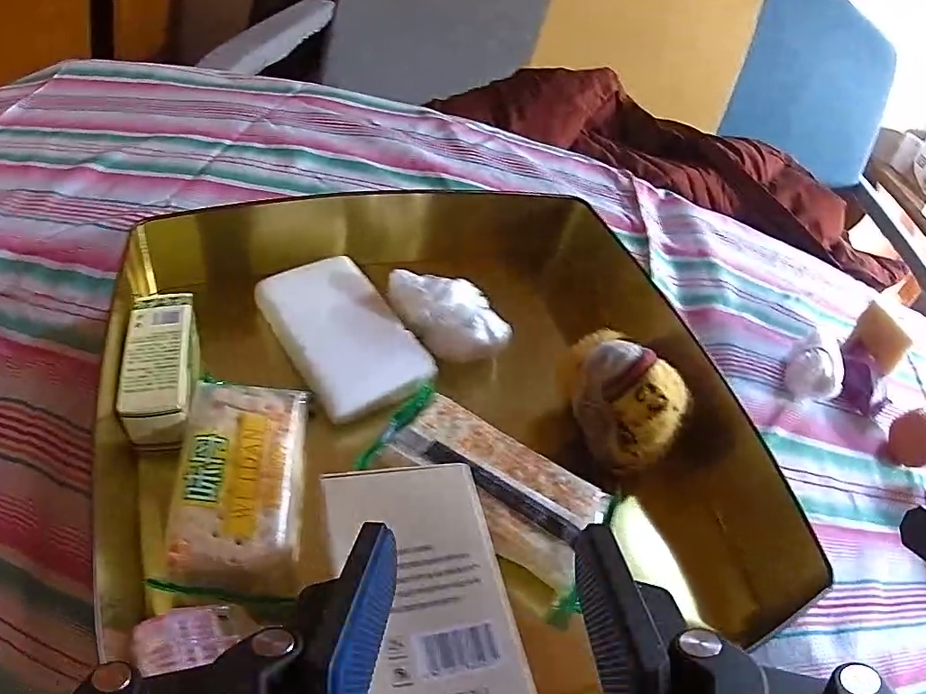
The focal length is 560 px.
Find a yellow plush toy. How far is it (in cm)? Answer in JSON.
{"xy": [628, 401], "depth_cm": 24.9}
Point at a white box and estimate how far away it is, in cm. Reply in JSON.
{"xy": [435, 608], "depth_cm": 15.5}
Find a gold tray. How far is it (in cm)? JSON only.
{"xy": [726, 481], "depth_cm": 26.4}
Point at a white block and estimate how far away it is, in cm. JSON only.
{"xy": [344, 338], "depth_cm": 26.6}
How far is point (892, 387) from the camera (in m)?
0.429
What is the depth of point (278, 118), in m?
0.437
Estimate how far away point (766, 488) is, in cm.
23.9
